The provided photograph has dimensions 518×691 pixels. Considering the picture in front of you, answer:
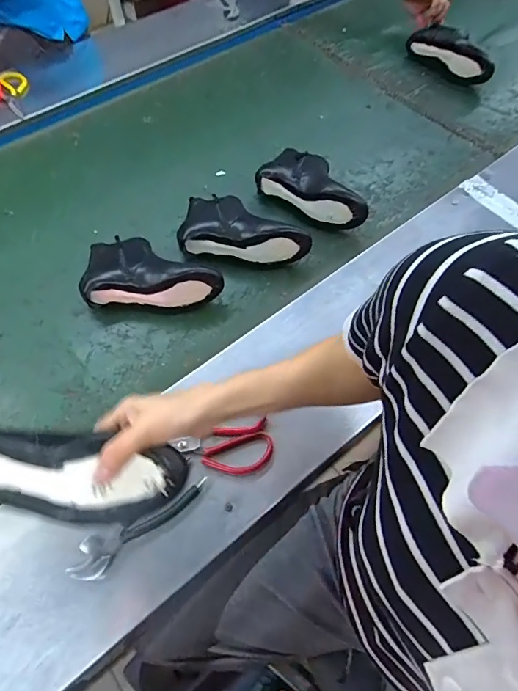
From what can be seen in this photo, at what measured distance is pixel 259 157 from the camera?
95.9cm

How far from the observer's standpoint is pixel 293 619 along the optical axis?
547mm

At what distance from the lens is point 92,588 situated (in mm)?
524

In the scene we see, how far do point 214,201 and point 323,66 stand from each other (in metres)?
0.59

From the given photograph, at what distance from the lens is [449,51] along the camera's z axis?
1031 millimetres

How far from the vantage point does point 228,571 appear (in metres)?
0.59

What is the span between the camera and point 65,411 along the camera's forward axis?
0.66 metres

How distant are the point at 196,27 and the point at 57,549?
4.329 ft

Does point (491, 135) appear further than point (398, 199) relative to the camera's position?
Yes

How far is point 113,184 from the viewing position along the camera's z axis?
35.04 inches

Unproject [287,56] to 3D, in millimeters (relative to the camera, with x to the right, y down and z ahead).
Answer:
(76, -761, 1131)

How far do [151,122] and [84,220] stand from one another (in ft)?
1.10

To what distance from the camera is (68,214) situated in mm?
865

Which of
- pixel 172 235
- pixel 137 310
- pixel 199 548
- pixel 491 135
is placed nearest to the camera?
pixel 199 548

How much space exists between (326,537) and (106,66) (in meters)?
1.36

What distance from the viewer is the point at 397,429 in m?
0.26

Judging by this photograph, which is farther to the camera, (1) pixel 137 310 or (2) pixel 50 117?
(2) pixel 50 117

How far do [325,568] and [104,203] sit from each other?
76.7cm

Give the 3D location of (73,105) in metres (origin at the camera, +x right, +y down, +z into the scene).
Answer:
(-0.440, -0.571, 1.022)

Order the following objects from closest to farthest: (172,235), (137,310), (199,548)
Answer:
(199,548), (137,310), (172,235)

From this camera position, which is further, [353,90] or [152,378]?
[353,90]

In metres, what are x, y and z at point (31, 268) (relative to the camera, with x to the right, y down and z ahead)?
(-0.423, -0.143, 0.801)

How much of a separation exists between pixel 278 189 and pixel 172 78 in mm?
462
